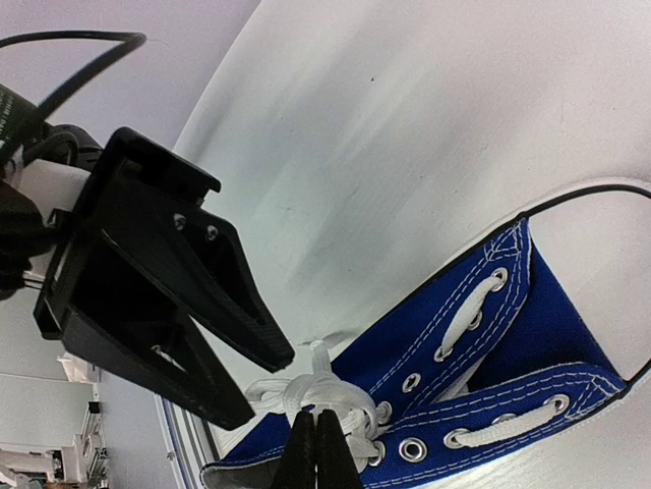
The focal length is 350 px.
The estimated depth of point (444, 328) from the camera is 12.9 cm.
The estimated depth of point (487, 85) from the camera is 16.7 cm.
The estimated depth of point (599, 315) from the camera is 8.2 cm.
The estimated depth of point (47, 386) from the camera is 125.8 cm.
